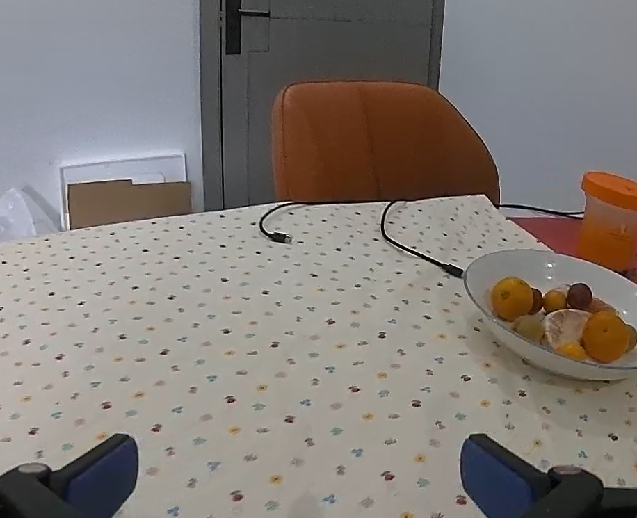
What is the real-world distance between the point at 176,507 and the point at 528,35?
1482mm

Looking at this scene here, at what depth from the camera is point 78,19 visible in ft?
4.795

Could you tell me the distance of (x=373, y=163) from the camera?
0.882 m

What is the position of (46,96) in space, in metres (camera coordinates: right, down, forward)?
(-0.913, -0.577, 1.534)

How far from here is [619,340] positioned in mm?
367

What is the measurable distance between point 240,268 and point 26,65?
147.9 cm

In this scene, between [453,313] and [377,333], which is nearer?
[377,333]

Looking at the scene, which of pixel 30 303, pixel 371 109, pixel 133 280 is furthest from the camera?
pixel 371 109

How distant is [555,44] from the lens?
1195 millimetres

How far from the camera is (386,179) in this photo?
0.896m

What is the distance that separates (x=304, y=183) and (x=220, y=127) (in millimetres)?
1118

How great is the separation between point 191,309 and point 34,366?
14.7 centimetres

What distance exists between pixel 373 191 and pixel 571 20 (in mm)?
792

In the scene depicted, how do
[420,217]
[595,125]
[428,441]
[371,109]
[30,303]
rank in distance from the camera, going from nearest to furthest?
[428,441], [30,303], [420,217], [371,109], [595,125]

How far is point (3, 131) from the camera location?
60.12 inches

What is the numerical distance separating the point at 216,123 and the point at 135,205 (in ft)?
1.300

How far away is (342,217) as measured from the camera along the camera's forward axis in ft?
2.148

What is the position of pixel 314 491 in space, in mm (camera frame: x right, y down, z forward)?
(-2, 130, 269)

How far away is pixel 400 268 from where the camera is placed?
0.533 meters

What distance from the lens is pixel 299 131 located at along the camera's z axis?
74.6 cm

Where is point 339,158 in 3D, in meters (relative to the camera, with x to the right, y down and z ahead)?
(0.034, -0.160, 0.811)

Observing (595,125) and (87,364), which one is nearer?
(87,364)

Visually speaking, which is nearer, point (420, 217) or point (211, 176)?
point (420, 217)
